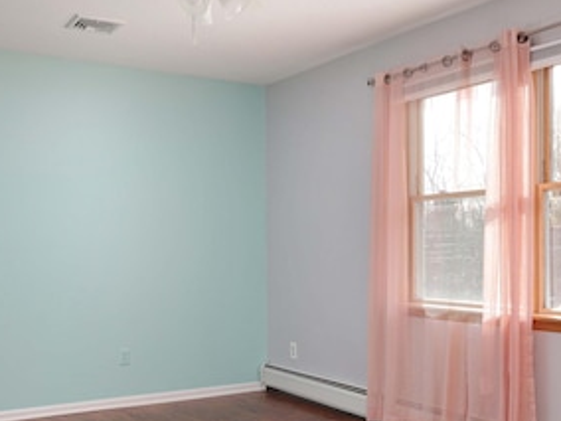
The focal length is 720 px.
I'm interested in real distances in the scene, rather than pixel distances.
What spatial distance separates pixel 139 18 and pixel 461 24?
2048 mm

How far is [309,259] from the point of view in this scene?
5.95 metres

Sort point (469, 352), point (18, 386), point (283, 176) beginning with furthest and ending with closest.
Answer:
point (283, 176)
point (18, 386)
point (469, 352)

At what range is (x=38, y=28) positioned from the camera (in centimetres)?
489

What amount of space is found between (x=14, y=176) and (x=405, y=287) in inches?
118

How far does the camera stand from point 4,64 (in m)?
5.42

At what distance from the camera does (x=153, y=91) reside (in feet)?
19.8

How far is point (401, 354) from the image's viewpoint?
4.79 metres

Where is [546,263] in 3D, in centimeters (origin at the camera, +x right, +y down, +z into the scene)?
(150, 30, 400)

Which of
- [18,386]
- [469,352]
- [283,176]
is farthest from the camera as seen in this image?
[283,176]

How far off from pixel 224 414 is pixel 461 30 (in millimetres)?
3217

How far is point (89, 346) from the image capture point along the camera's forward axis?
5608 mm

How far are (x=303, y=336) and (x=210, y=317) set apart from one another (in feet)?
2.74

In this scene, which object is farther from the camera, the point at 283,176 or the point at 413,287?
the point at 283,176

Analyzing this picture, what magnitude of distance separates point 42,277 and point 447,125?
3.19 meters

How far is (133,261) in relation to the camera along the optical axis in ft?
19.2

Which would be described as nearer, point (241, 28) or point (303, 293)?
point (241, 28)

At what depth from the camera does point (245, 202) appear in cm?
644

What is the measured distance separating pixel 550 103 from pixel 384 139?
127 centimetres

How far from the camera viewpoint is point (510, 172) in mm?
4043

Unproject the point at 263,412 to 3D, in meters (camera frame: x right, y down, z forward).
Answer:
(-0.13, 1.57, 5.47)

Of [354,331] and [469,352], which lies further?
[354,331]

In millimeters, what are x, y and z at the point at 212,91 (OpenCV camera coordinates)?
(-593, -1026, 6340)
